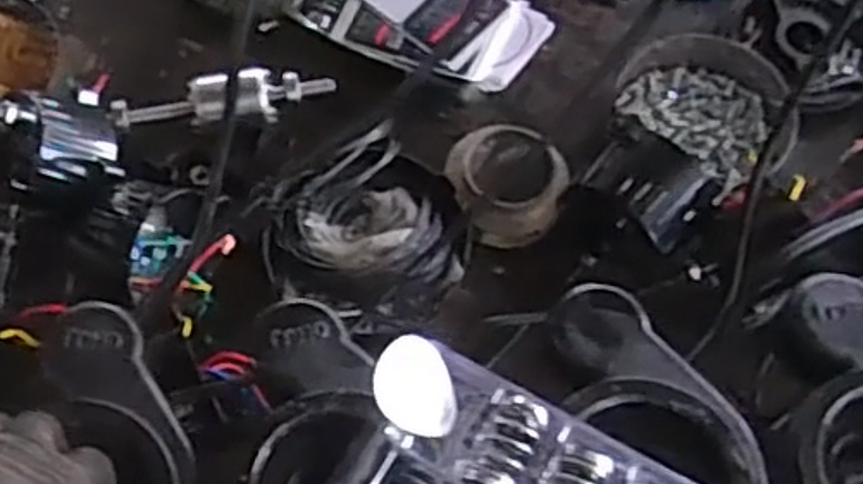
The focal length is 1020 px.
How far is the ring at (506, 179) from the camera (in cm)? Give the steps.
Endpoints: (444, 176), (570, 177)
True size ≈ 9.3 cm
Apparent size = sqrt((570 - 444)^2 + (177 - 176)^2) = 126 px
Distance from the camera = focal length * true size / apparent size = 1020 * 9.3 / 126 = 75.3 cm
